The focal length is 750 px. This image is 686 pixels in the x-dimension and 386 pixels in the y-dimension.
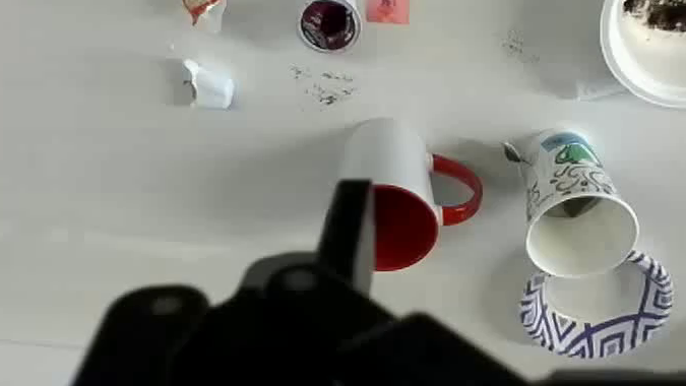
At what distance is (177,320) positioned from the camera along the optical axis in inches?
4.33

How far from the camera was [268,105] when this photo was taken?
648mm

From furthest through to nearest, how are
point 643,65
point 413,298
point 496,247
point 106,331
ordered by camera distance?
point 413,298
point 496,247
point 643,65
point 106,331

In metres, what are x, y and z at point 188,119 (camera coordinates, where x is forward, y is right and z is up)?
(0.665, -0.132, 0.065)

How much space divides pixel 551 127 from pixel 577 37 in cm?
8.9

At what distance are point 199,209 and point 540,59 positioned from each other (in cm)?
34.7

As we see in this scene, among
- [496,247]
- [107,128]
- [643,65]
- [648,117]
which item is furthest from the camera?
[496,247]

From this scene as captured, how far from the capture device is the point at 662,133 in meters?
0.63

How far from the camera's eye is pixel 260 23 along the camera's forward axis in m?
0.60

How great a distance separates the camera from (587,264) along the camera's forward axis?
0.59 m

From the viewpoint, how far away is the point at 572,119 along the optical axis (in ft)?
2.06

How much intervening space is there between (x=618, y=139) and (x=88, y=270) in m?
0.53

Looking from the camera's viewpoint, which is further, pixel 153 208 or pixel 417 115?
pixel 153 208

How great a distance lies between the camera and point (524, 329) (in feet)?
2.42

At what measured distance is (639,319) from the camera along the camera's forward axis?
0.73 m

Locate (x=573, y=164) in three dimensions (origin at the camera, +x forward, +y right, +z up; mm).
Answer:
(583, 186, 23)

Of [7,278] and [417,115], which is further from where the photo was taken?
[7,278]

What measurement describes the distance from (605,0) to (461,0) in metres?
0.11

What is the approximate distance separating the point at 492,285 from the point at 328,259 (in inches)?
25.68

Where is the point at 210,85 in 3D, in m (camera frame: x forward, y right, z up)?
(0.623, -0.107, 0.089)

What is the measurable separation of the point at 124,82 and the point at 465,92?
0.29 m

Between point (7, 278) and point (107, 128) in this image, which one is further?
point (7, 278)

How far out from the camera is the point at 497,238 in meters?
0.72
